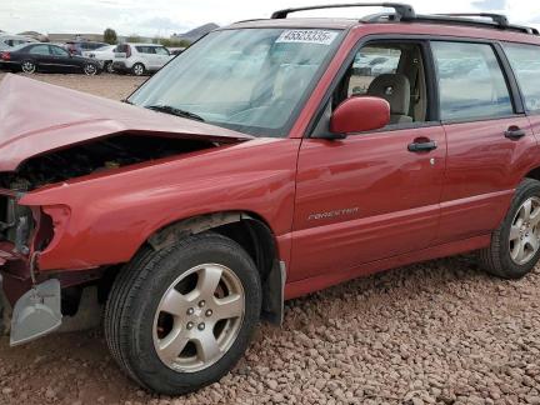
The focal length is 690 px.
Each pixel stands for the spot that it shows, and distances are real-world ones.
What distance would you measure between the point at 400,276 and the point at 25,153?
3.03 meters

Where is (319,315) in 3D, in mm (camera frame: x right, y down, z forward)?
(308, 706, 4299)

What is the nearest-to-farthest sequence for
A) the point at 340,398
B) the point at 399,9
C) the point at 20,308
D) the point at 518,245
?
1. the point at 20,308
2. the point at 340,398
3. the point at 399,9
4. the point at 518,245

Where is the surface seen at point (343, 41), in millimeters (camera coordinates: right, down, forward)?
(401, -882, 3848)

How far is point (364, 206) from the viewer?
384 cm

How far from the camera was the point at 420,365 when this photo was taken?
3754 millimetres

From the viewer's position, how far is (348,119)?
3.54 meters

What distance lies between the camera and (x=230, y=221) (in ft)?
10.7

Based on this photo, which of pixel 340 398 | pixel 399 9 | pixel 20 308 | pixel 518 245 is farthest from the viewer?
pixel 518 245

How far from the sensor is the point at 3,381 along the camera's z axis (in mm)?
3287

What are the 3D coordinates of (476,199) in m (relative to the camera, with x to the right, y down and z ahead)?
(1.36, -0.02, 4.60)

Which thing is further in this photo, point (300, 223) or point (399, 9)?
point (399, 9)

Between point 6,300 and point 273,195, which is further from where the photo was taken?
point 273,195

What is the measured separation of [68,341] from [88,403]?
606 mm

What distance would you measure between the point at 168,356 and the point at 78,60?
2589 cm

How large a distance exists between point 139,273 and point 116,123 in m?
0.67

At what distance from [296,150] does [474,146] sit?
1.55 metres

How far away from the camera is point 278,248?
3.47 meters

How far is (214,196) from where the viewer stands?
315 cm

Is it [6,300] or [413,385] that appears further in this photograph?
[413,385]

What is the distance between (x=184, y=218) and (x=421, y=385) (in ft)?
4.97

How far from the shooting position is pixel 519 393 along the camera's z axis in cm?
350

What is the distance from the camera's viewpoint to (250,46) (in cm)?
424
